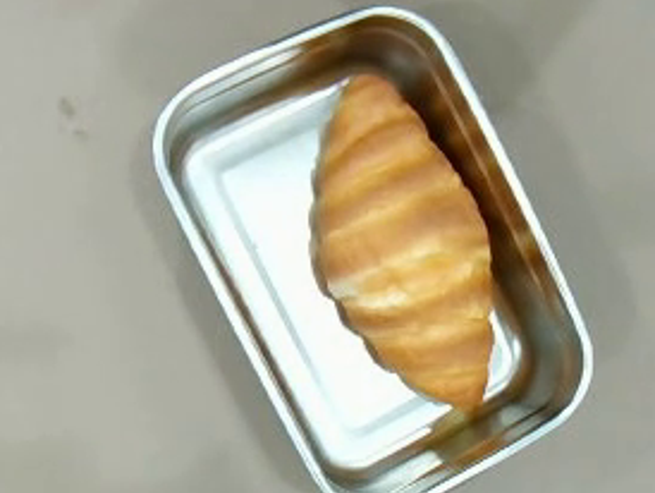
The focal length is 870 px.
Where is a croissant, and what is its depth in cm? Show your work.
Position in the image: (400, 233)
Edge pixels: (402, 99), (402, 379)
Apparent size = 379 - 99 = 280 px
True size: about 11.7 cm
Distance = focal length * true size / apparent size = 870 * 11.7 / 280 = 36.4 cm
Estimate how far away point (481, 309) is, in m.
0.349
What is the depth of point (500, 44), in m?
0.383
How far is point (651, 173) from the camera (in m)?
0.398
